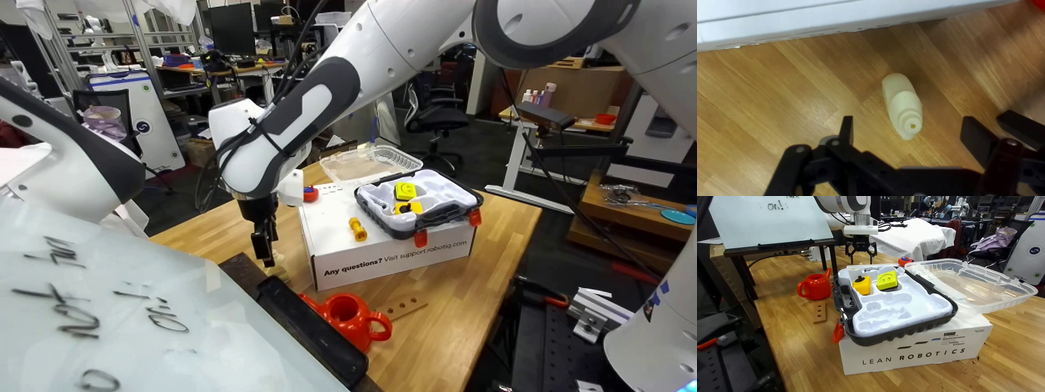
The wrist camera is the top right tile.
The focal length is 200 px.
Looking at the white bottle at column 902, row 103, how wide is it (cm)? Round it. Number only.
3
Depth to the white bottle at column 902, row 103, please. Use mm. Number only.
158
